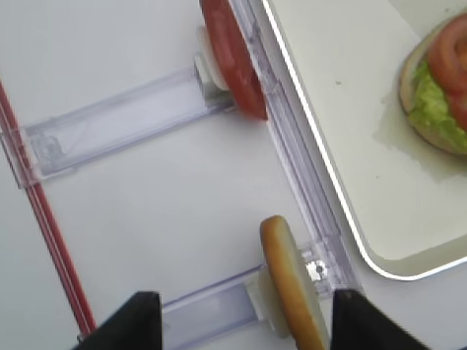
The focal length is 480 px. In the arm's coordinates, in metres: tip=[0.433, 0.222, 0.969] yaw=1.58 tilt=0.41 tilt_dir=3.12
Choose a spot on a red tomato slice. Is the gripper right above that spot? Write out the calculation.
Red tomato slice: pixel (228, 44)
Where the gripper would land: (237, 264)
Error right in the picture ≈ -0.006 m
Error up in the picture ≈ 0.123 m
Picture right, in the arm's axes = (cos(yaw), sin(yaw)) = (cos(1.58), sin(1.58)) = (-0.009, 1.000)
Picture up, in the arm's axes = (-sin(yaw), cos(yaw)) = (-1.000, -0.009)
Move = error right × picture right + error up × picture up = -0.006 × (-0.009, 1.000) + 0.123 × (-1.000, -0.009) = (-0.123, -0.007) m
Target = tip + move = (0.433, 0.222) + (-0.123, -0.007) = (0.310, 0.215) m
Distance to move = √((-0.123)² + (-0.007)²) = 0.123 m
Lined up (within 0.02 m)? 0.123 ≥ 0.02, so no
